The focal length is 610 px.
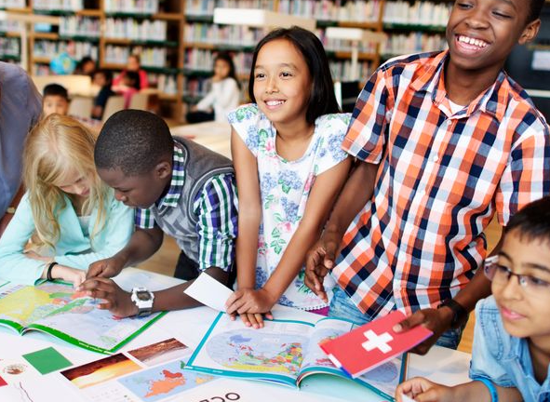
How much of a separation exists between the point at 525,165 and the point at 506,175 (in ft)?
0.14

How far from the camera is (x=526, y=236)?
2.89 feet

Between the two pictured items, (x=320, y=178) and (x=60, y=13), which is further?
(x=60, y=13)

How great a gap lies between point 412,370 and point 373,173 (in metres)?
0.49

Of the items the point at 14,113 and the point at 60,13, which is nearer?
the point at 14,113

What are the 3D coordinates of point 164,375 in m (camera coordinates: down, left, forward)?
(0.32, 0.20, 1.09)

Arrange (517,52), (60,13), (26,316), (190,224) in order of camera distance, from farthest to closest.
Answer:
1. (60,13)
2. (517,52)
3. (190,224)
4. (26,316)

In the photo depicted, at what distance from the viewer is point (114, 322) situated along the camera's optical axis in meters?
1.30

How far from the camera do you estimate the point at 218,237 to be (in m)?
1.49

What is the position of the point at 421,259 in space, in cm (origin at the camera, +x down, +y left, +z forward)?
(12, -31, 131)

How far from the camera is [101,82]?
6.94 m

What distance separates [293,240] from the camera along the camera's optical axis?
4.82 ft

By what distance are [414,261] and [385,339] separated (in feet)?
1.01

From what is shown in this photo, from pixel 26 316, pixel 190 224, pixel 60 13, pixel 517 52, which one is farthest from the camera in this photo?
pixel 60 13

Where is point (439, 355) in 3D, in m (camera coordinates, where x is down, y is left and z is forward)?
(0.31, -0.33, 1.22)

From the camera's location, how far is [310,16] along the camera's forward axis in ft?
24.7

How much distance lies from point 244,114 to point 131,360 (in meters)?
0.68

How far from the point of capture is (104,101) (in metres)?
6.59

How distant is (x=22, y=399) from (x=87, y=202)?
0.71 meters

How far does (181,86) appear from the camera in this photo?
28.1 ft

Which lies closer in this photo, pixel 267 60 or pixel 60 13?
pixel 267 60

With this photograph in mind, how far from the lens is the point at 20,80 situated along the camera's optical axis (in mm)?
1767

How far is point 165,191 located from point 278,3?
22.2ft
